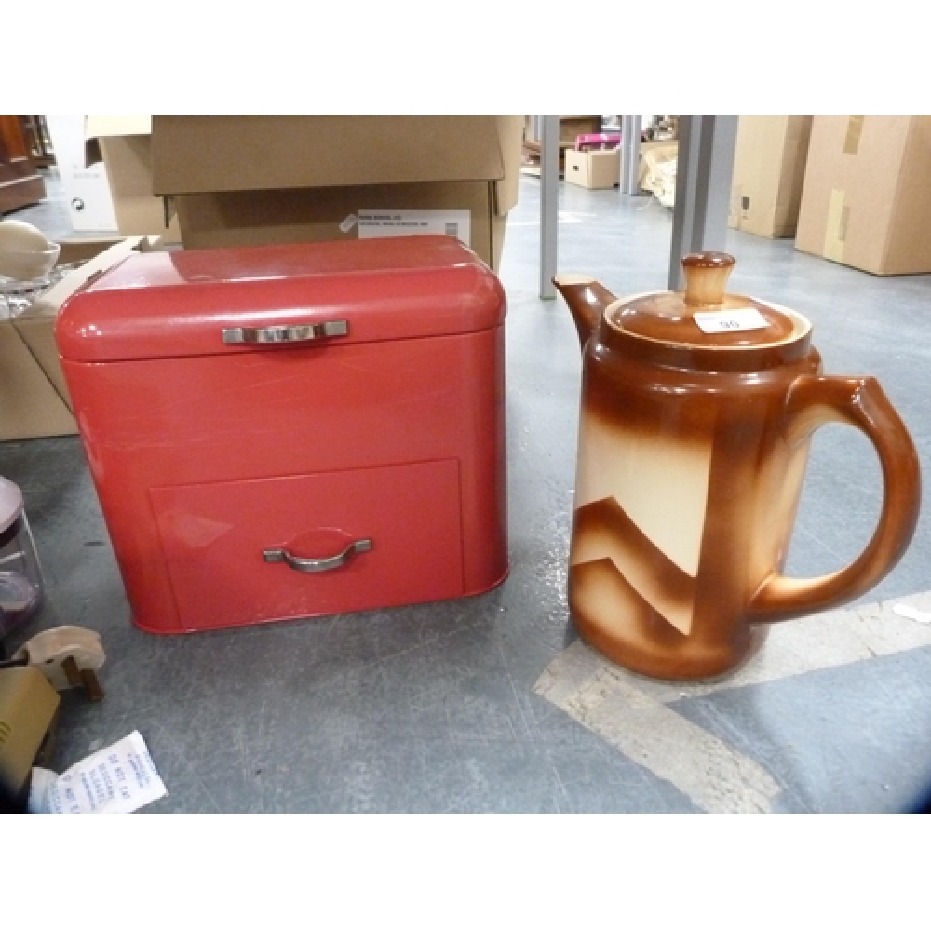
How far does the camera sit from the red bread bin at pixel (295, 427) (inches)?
32.1
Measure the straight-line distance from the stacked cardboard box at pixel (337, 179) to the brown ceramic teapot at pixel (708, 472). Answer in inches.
19.5
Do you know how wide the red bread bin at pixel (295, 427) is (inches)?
12.4
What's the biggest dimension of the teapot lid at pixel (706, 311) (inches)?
5.2
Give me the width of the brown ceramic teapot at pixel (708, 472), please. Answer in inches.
8.9
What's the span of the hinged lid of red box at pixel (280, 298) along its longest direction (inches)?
12.3
